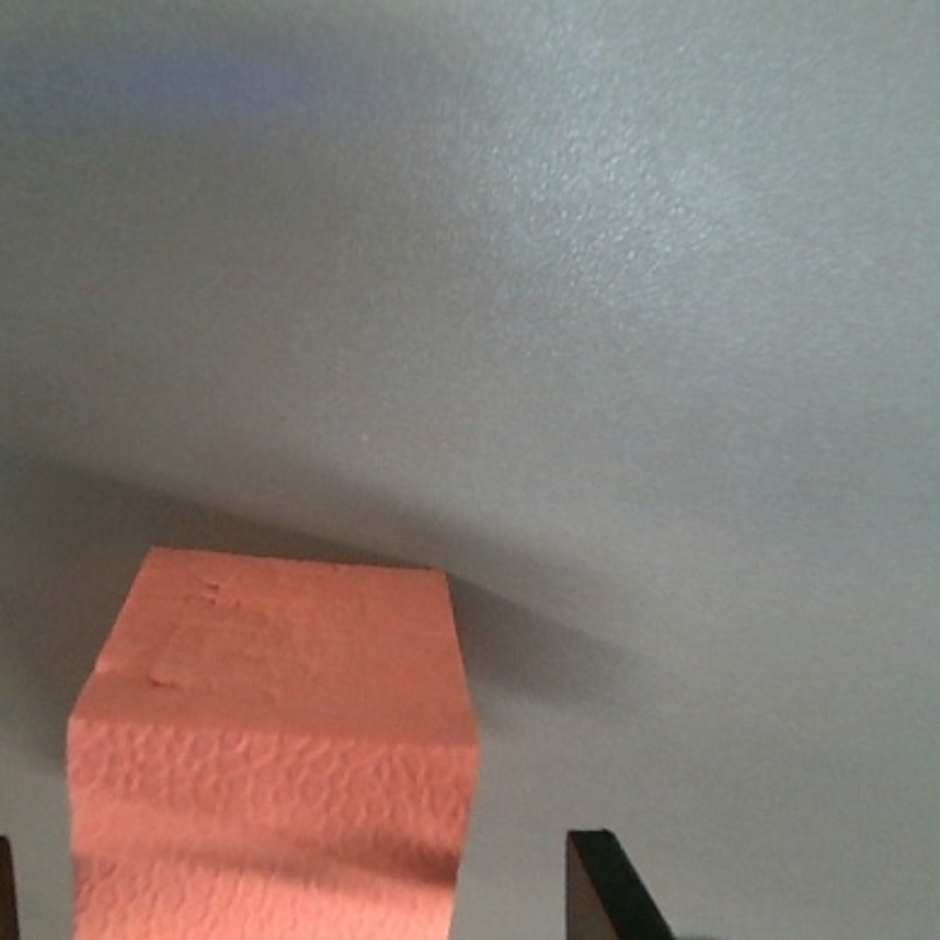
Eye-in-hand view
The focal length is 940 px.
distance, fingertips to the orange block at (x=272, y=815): 4 cm
